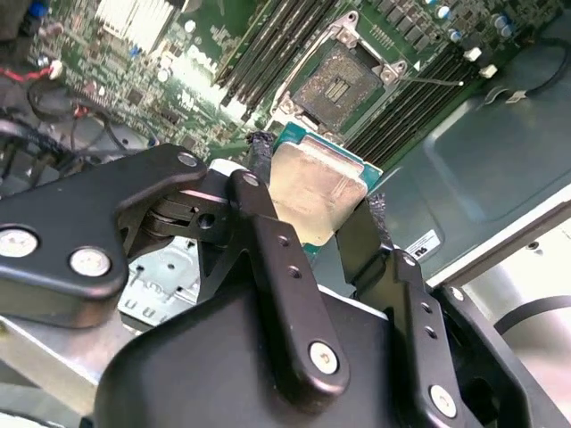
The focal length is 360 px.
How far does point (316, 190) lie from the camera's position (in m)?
0.144

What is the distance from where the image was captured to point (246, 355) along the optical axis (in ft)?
0.205

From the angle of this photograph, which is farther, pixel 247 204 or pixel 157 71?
pixel 157 71

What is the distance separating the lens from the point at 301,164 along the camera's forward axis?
13.8 centimetres

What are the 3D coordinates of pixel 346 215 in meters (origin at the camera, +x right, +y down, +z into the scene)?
(0.027, 0.001, 0.152)

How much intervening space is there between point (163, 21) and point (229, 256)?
0.791ft

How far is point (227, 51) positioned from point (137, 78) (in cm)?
8.1

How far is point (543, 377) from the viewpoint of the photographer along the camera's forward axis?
0.301m

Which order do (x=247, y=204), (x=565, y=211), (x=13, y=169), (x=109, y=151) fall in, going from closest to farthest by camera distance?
(x=247, y=204), (x=565, y=211), (x=13, y=169), (x=109, y=151)

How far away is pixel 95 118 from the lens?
1.036 feet

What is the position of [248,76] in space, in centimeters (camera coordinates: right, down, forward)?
(-2.9, -11.1, 28.8)

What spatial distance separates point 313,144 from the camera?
138mm

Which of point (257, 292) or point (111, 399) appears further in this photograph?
point (257, 292)

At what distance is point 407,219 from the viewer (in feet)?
0.920

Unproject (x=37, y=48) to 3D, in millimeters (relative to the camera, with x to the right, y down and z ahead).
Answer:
(-200, -133, 284)

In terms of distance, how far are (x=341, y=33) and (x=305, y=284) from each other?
247mm

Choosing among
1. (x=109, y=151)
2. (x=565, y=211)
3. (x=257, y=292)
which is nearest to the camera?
(x=257, y=292)

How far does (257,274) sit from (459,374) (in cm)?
6.7

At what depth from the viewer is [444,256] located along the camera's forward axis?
22.7 centimetres

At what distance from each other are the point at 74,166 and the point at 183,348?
0.887ft

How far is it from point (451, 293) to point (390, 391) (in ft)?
0.169

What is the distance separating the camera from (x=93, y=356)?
58 millimetres

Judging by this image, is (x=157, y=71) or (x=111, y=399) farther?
(x=157, y=71)
